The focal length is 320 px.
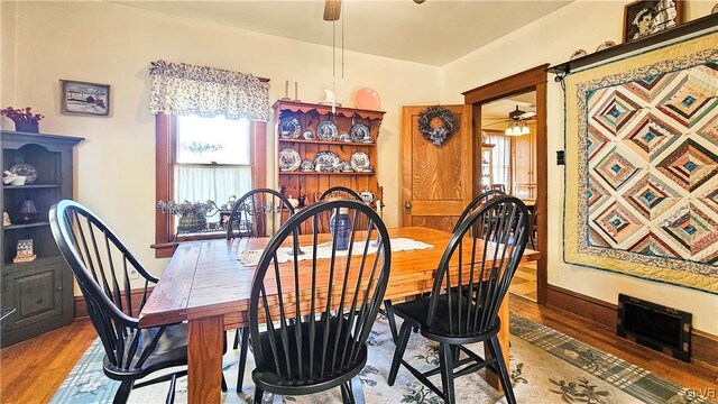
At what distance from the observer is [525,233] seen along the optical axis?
147 centimetres

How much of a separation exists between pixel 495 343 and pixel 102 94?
3.44 m

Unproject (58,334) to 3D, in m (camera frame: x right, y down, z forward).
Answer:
(-2.24, 0.99, 2.42)

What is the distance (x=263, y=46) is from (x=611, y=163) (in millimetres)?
3282

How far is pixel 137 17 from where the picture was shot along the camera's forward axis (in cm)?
284

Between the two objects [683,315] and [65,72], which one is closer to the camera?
[683,315]

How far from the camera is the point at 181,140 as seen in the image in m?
3.05

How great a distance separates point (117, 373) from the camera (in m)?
1.14

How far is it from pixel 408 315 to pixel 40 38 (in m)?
3.47

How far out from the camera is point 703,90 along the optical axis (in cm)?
200

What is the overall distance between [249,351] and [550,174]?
294 cm

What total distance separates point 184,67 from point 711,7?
384cm

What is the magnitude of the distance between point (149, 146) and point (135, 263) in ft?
5.65

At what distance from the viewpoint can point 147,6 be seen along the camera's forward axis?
281 centimetres

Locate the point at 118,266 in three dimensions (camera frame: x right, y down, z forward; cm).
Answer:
(-214, 57, 288)

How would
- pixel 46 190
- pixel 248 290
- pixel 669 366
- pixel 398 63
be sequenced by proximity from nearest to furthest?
pixel 248 290 < pixel 669 366 < pixel 46 190 < pixel 398 63

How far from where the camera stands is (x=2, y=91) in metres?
2.44

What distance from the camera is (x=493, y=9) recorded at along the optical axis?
2891 mm

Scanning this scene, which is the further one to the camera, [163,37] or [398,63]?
[398,63]

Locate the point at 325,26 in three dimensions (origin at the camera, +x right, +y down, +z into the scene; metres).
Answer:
(-0.32, -1.71, 3.16)

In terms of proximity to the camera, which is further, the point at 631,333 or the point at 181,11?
the point at 181,11

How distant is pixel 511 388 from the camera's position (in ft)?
5.10

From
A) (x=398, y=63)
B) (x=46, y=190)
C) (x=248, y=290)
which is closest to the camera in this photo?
(x=248, y=290)
